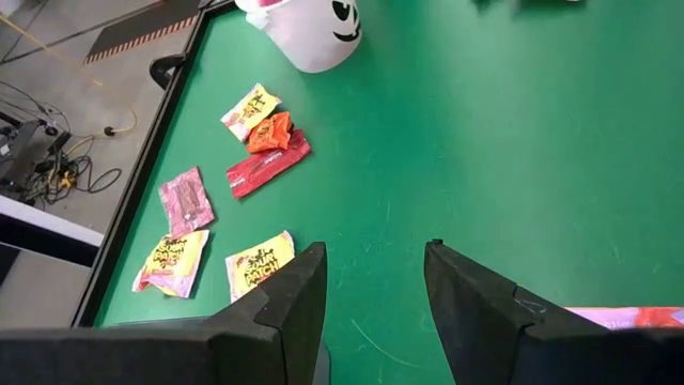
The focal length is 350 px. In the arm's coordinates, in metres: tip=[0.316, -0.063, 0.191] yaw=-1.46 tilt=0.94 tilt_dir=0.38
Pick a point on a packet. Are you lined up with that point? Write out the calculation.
Packet: pixel (167, 273)
Going straight down, the gripper lands at: (445, 345)
Error right in the picture ~ -0.296 m
Error up in the picture ~ 0.088 m
Picture right, in the arm's axes = (cos(yaw), sin(yaw)) = (cos(-1.46), sin(-1.46)) = (0.111, -0.994)
Picture up, in the arm's axes = (-sin(yaw), cos(yaw)) = (0.994, 0.111)
Move = error right * picture right + error up * picture up = -0.296 * (0.111, -0.994) + 0.088 * (0.994, 0.111) = (0.055, 0.304) m
Target = tip + move = (0.316, -0.063) + (0.055, 0.304) = (0.371, 0.241) m
Length of the move = sqrt(0.055**2 + 0.304**2) = 0.309 m
Lined up (within 0.02 m)? 0.309 >= 0.02, so no
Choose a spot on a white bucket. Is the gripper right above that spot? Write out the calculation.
White bucket: pixel (312, 27)
Going straight down, the gripper lands at: (445, 345)
Error right in the picture ~ -0.096 m
Error up in the picture ~ 0.344 m
Picture right, in the arm's axes = (cos(yaw), sin(yaw)) = (cos(-1.46), sin(-1.46)) = (0.111, -0.994)
Picture up, in the arm's axes = (-sin(yaw), cos(yaw)) = (0.994, 0.111)
Move = error right * picture right + error up * picture up = -0.096 * (0.111, -0.994) + 0.344 * (0.994, 0.111) = (0.331, 0.134) m
Target = tip + move = (0.316, -0.063) + (0.331, 0.134) = (0.647, 0.071) m
Length of the move = sqrt(0.331**2 + 0.134**2) = 0.357 m
Lined up (within 0.02 m)? 0.357 >= 0.02, so no
